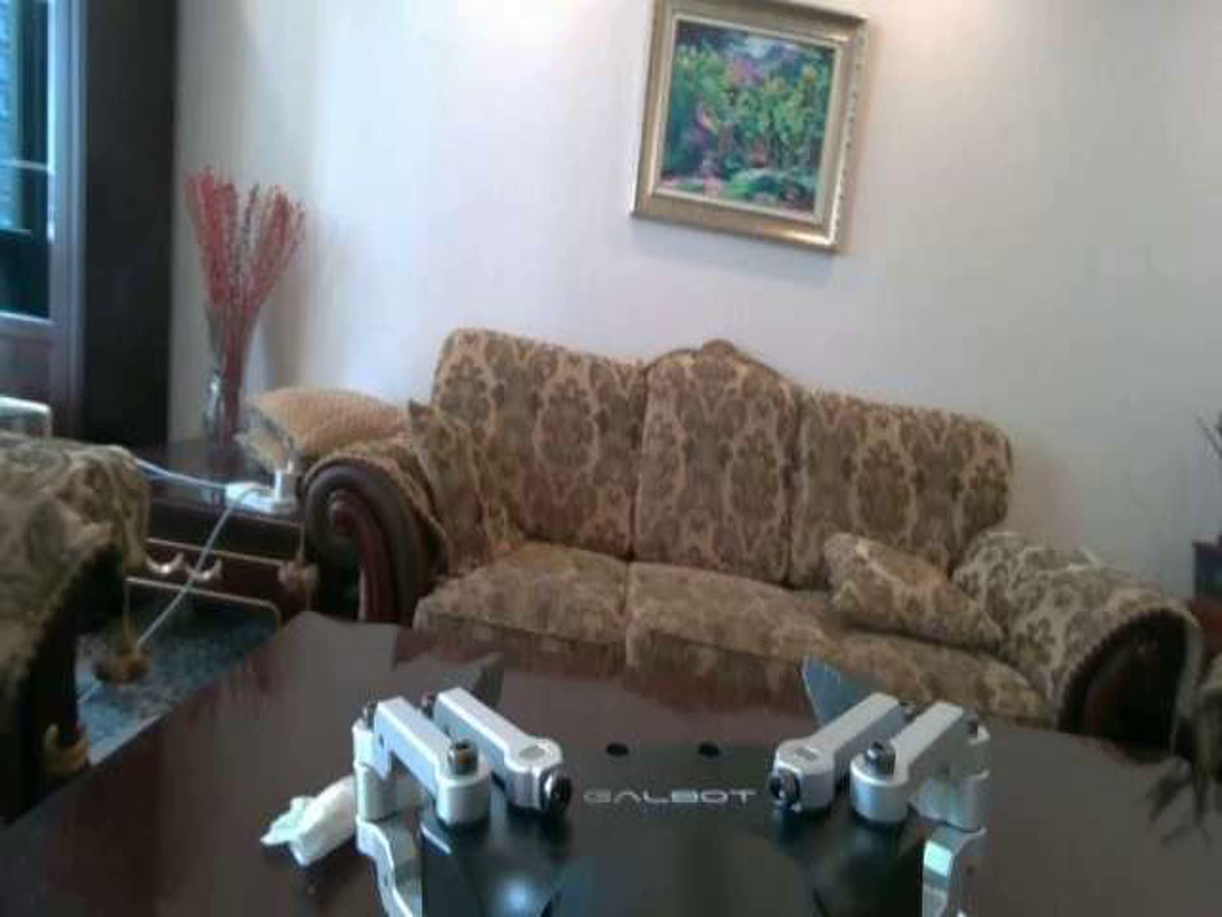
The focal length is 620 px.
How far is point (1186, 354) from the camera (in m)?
2.33
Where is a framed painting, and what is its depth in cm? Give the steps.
Position in the image: (753, 77)
Endpoints: (646, 104), (852, 131)
Size in pixels = √((852 - 646)² + (131 - 104)²) = 208 px
Physical size ≈ 76.4 cm
Depth = focal length · physical size / size in pixels = 620 · 76.4 / 208 = 227.7 cm
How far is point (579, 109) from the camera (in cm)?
231.4
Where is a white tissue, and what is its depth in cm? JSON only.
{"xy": [316, 822], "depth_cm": 60.6}
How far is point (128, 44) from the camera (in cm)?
208.8
